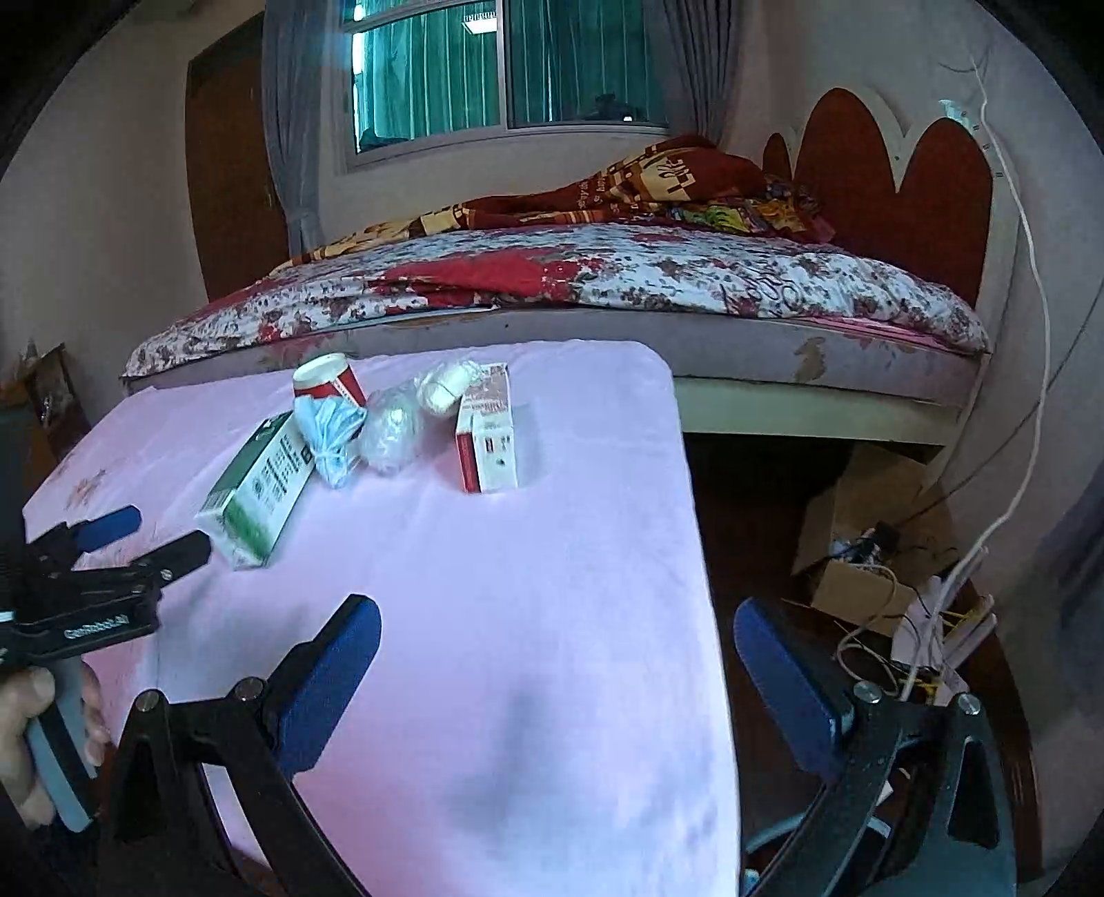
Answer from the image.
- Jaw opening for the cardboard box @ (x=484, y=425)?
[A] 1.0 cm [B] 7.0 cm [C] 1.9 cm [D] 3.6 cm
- D
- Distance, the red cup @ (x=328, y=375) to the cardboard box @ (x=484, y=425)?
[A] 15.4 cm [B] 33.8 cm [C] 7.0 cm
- A
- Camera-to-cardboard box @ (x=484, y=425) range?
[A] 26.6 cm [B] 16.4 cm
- A
